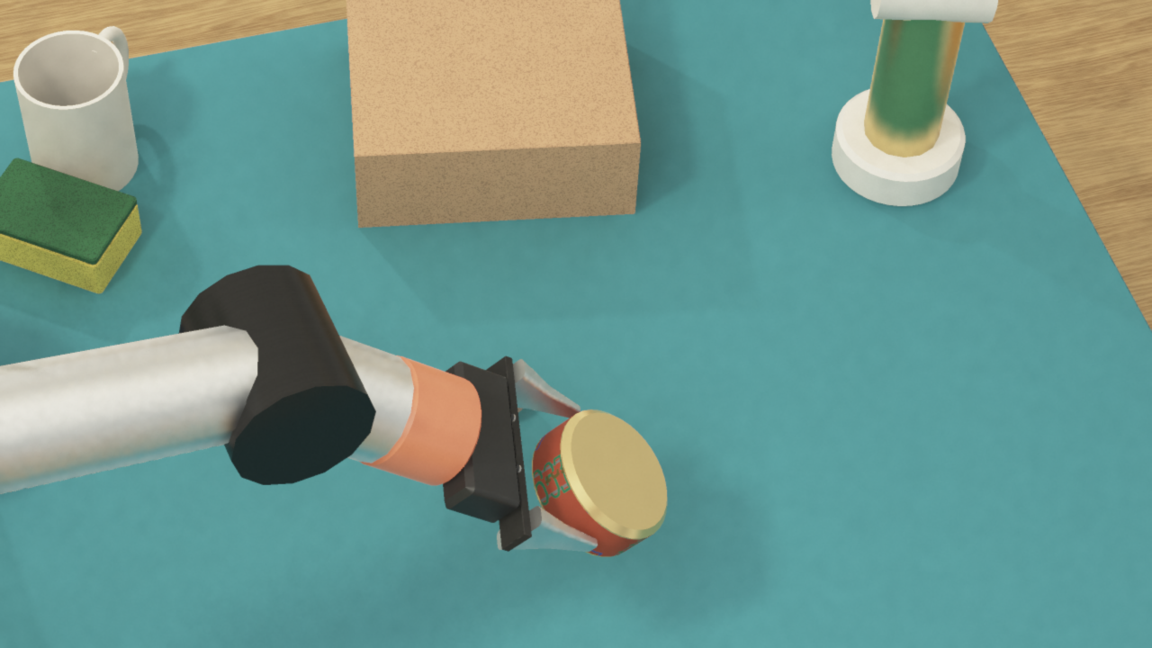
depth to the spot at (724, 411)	1.65m
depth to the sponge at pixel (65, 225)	1.68m
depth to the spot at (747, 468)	1.62m
